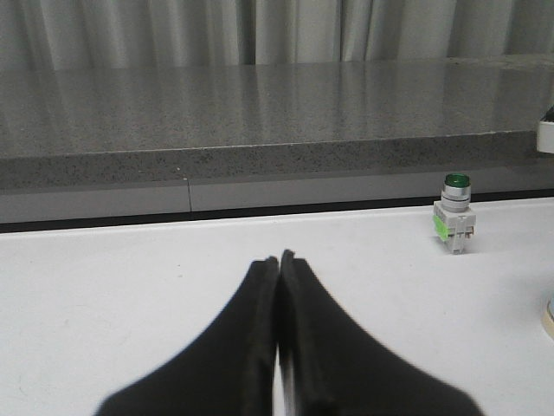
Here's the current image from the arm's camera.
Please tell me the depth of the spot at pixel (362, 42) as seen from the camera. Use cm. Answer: The depth is 107 cm.
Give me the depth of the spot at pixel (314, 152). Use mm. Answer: About 504 mm from the camera.
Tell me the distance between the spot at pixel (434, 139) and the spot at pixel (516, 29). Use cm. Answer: 84 cm
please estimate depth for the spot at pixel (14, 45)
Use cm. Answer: Roughly 103 cm from the viewpoint.
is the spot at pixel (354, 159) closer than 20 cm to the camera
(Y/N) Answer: N
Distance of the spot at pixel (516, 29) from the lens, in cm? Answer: Roughly 113 cm from the viewpoint.
